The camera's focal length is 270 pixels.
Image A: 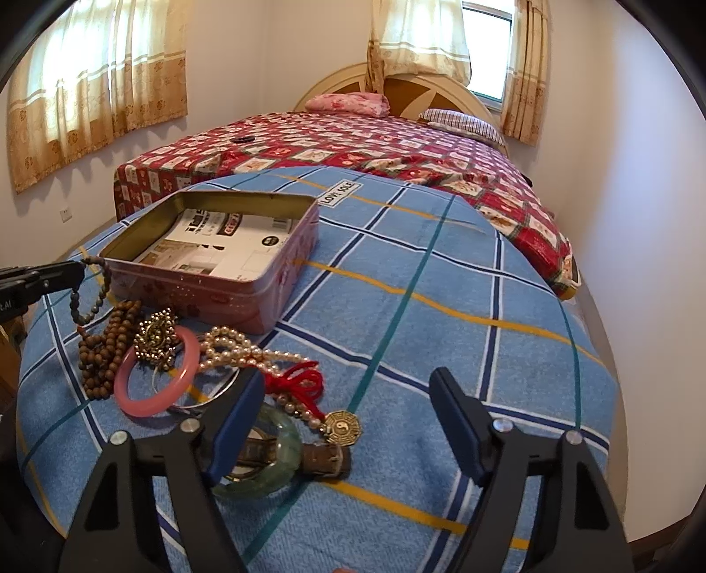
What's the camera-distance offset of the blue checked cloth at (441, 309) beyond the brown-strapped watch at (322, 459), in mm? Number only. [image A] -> 95
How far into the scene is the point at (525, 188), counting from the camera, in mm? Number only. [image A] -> 719
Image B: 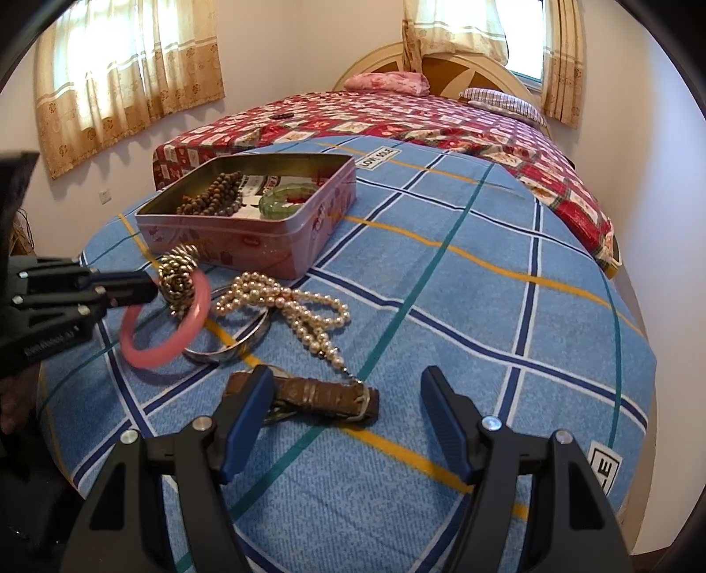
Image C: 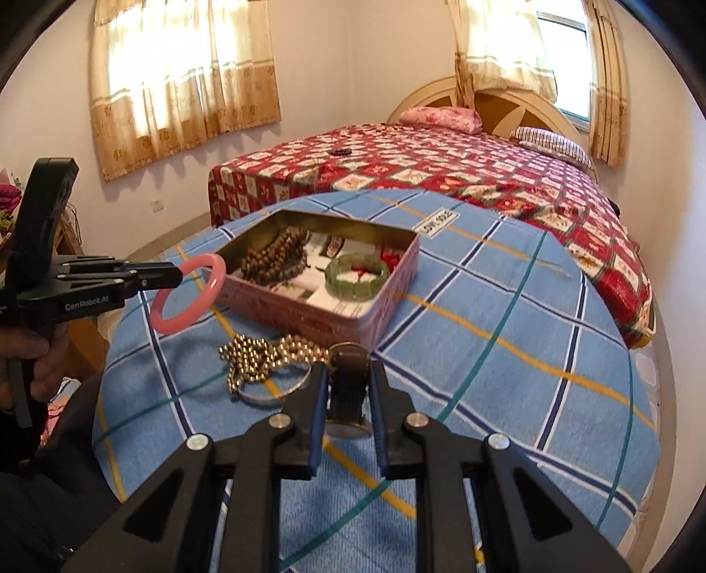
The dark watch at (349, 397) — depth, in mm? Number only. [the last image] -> 110
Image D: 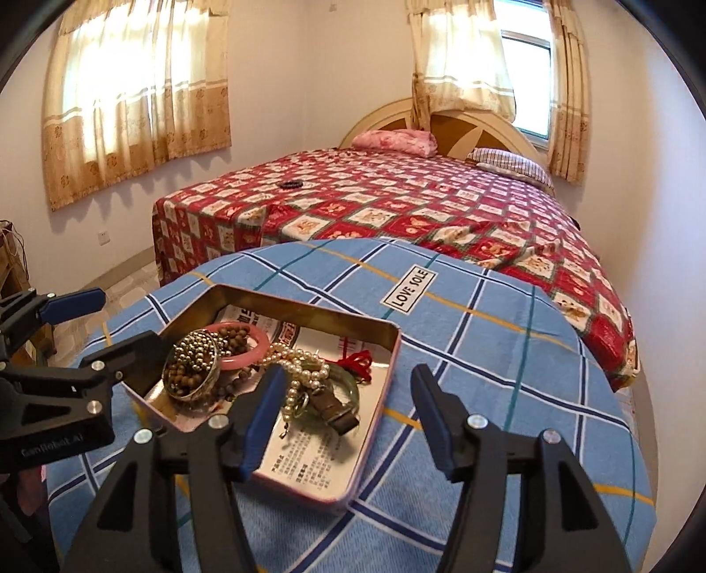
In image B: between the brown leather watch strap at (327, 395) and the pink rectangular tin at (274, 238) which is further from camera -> pink rectangular tin
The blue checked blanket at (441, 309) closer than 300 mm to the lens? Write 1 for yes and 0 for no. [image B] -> 1
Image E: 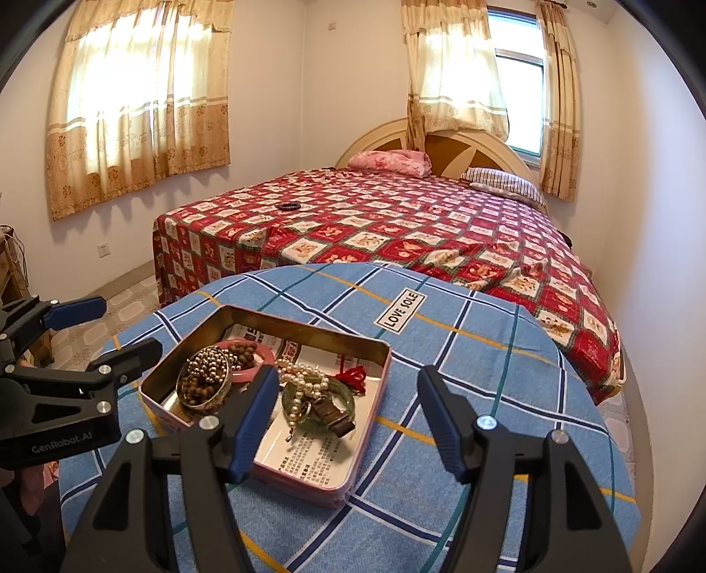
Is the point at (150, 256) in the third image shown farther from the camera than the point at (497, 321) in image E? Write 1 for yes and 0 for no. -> 1
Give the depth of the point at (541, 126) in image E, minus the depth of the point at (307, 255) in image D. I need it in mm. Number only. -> 1007
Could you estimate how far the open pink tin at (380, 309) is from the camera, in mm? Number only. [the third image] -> 206
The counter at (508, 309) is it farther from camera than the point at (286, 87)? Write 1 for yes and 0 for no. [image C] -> 0
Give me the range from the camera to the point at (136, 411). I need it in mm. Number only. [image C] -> 164
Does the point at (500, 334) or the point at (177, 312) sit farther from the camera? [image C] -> point at (177, 312)
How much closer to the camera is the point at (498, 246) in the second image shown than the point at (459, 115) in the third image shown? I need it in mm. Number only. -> 1319
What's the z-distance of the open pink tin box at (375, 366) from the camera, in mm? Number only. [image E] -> 267
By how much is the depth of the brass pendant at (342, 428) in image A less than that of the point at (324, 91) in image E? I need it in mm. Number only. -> 1980
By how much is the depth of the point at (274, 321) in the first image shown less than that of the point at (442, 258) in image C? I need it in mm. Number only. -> 116
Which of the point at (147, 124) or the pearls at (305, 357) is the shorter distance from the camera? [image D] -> pearls at (305, 357)
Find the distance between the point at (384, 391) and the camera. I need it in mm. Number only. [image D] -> 164
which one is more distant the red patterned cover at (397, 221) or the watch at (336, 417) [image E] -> red patterned cover
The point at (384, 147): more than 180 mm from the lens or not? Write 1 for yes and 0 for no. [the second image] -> 1
